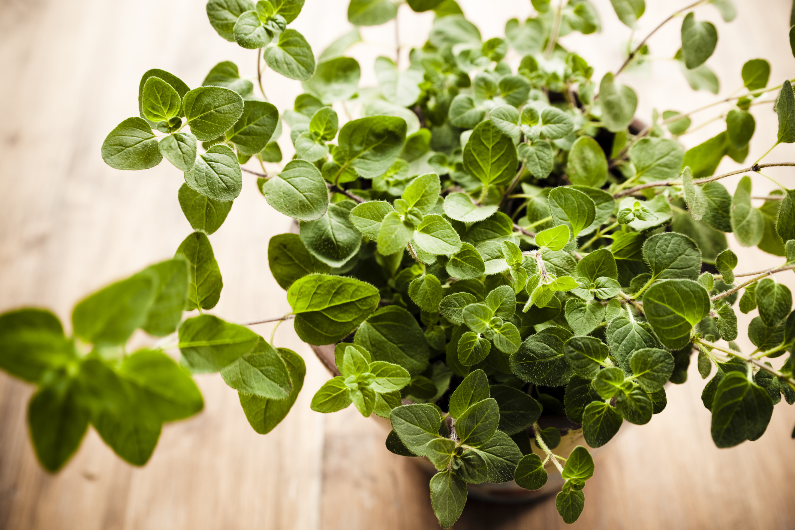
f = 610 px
Q1. Which is nearer in depth, the terracotta pot at (x=491, y=487) or the green leaf at (x=57, y=422)? Answer in a sentence.
A1. Of the terracotta pot at (x=491, y=487) and the green leaf at (x=57, y=422), the camera is closer to the green leaf.

Q2. For this image, determine the depth of point (x=231, y=337). [centimeters] Answer in a sentence.
A2. The z-distance from the camera to point (x=231, y=337) is 15.0 cm.

Q3. Going by depth from the camera, is point (x=99, y=310) the nearer one relative to point (x=454, y=448)?
A3. Yep.

Q4. What's the range from the camera to point (x=171, y=378)? [centimeters] Answer in a sentence.
A4. The distance from the camera to point (x=171, y=378) is 12.7 cm.

Q5. distance the terracotta pot at (x=491, y=487) and point (x=231, y=337)
[centimeters] Answer in a sentence.
A5. The segment joining the terracotta pot at (x=491, y=487) and point (x=231, y=337) has a length of 15.1 cm.

Q6. Could you work out the distance between point (x=454, y=448) and the green leaf at (x=57, y=422)? [centimeters] Answer in a sentence.
A6. The real-world distance between point (x=454, y=448) and the green leaf at (x=57, y=422) is approximately 9.9 cm.

Q7. How far is point (x=99, y=310) from point (x=171, y=378)? [centimeters] Answer in a sentence.
A7. The 3D distance between point (x=99, y=310) and point (x=171, y=378) comes to 2.0 cm.

